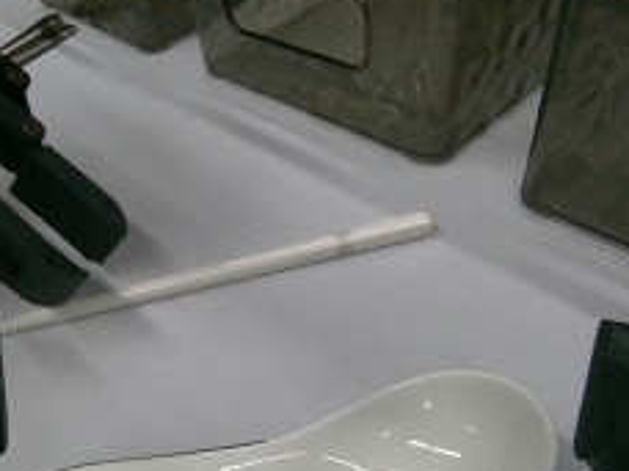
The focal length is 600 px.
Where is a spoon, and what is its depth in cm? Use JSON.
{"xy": [390, 466], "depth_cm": 14.6}
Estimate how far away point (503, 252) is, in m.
0.195
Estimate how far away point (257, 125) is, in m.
0.275
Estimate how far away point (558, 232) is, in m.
0.196
